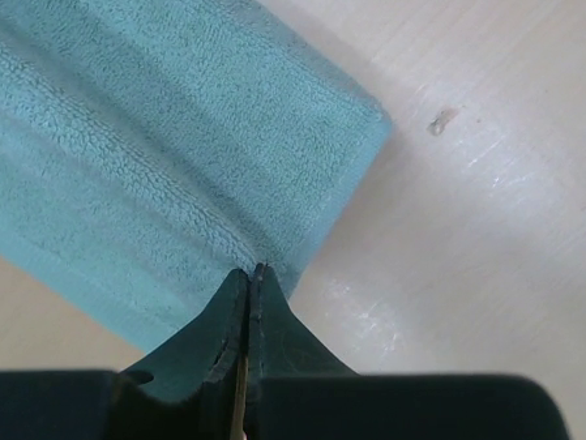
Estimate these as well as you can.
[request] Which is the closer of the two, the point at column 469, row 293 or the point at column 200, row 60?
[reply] the point at column 200, row 60
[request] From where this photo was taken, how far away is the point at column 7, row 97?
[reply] 164 mm
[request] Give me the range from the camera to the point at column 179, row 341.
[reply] 91 mm
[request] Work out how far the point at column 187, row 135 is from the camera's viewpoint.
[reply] 182 mm
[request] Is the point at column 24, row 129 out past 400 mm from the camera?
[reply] no
